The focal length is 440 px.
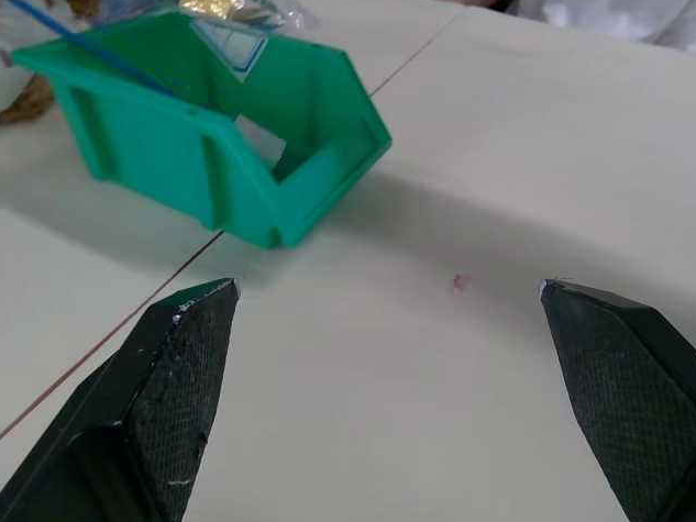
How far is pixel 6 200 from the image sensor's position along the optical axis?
0.858 ft

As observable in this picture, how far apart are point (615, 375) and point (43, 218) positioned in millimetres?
291

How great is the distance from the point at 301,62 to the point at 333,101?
0.03 meters

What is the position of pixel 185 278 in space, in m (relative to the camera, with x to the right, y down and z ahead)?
(-0.086, 0.009, 0.230)

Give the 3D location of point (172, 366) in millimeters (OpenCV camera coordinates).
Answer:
(-27, 16, 66)

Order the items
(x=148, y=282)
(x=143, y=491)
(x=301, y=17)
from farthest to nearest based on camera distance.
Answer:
(x=301, y=17), (x=148, y=282), (x=143, y=491)

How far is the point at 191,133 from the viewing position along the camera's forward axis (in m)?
0.20

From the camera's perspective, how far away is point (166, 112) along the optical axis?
0.20 meters

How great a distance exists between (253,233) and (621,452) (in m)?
0.20

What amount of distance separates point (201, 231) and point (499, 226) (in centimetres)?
18.0

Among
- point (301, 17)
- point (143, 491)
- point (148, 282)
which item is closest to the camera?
point (143, 491)

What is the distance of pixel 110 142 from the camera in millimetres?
242

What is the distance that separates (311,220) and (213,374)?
0.15 meters

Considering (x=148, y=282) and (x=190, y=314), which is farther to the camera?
(x=148, y=282)

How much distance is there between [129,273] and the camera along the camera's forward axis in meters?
0.23

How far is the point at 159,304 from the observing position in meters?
0.08

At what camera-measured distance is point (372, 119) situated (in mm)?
255

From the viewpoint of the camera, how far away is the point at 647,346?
66 millimetres

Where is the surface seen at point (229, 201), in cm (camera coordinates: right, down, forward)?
(-6.1, -3.0, 22.2)

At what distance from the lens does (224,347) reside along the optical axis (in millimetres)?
89

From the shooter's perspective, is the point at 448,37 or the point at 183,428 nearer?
the point at 183,428

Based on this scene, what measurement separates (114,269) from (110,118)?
8.0 centimetres

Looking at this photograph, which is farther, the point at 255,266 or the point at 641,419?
the point at 255,266
